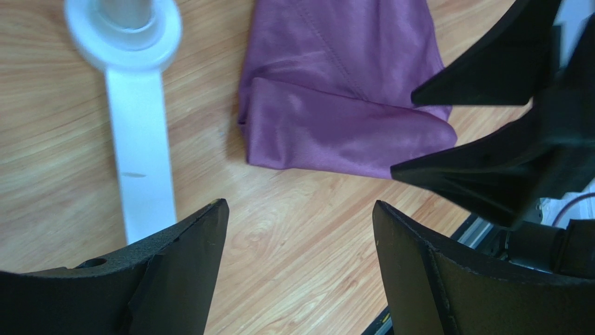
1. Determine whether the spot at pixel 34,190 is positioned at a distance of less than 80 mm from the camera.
No.
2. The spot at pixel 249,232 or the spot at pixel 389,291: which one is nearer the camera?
spot at pixel 389,291
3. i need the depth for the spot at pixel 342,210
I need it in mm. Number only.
289
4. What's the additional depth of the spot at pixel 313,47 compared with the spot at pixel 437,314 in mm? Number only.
181
